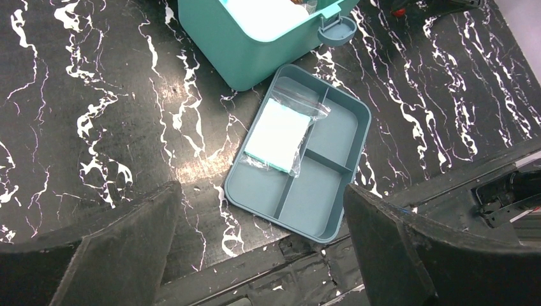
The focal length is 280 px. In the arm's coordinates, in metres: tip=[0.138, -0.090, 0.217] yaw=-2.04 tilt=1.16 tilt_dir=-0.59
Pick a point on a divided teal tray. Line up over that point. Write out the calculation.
Divided teal tray: at (297, 202)
Where the gripper would land: (217, 212)
Offset right in the image ≈ 0.107 m
Offset up in the image ≈ 0.015 m
Image right, in the arm's axes = (cos(yaw), sin(yaw)) = (cos(-2.04), sin(-2.04)) = (-0.452, -0.892)
Image up, in the arm's axes = (-sin(yaw), cos(yaw)) = (0.892, -0.452)
Move = offset right × image right + offset up × image up = 0.107 × (-0.452, -0.892) + 0.015 × (0.892, -0.452) = (-0.035, -0.102) m
Goal = tip + move = (0.138, -0.090) + (-0.035, -0.102) = (0.103, -0.192) m
Length of the move = √((-0.035)² + (-0.102)²) = 0.108 m
Lined up before the move (within 0.02 m)? 0.108 ≥ 0.02, so no
